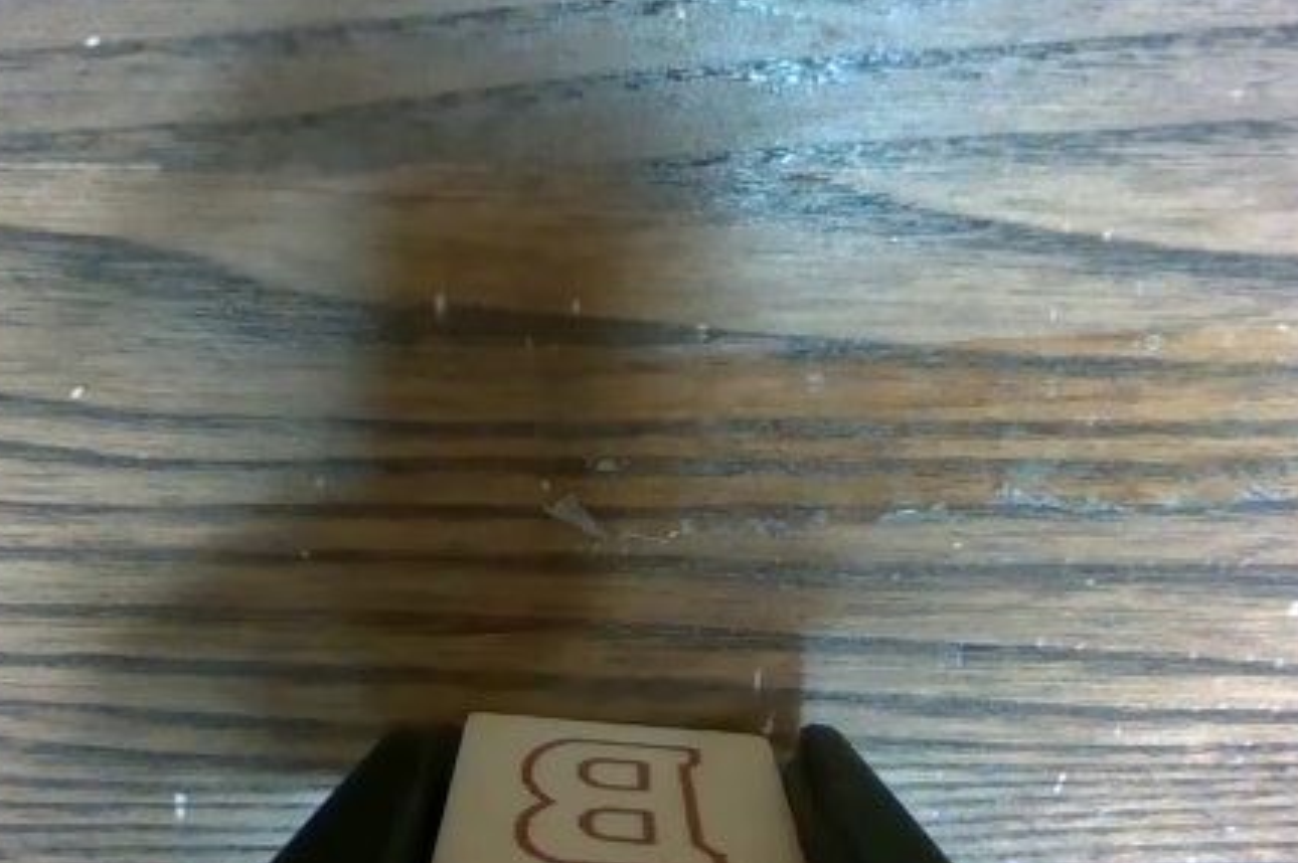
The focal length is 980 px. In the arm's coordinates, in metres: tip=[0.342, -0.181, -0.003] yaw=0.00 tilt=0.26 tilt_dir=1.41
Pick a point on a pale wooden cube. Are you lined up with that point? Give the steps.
Pale wooden cube: at (614, 825)
Going straight down, the gripper lands at: (577, 786)
Error right in the picture ≈ 0.003 m
Error up in the picture ≈ 0.003 m
Picture right, in the arm's axes = (cos(yaw), sin(yaw)) = (cos(0.00), sin(0.00)) = (1.000, 0.000)
Picture up, in the arm's axes = (-sin(yaw), cos(yaw)) = (0.000, 1.000)
Move = error right · picture right + error up · picture up = 0.003 · (1.000, 0.000) + 0.003 · (0.000, 1.000) = (0.003, 0.003) m
Target = tip + move = (0.342, -0.181) + (0.003, 0.003) = (0.345, -0.178) m
Distance to move = √(0.003² + 0.003²) = 0.004 m
Lined up (within 0.02 m)? 0.004 < 0.02, so yes
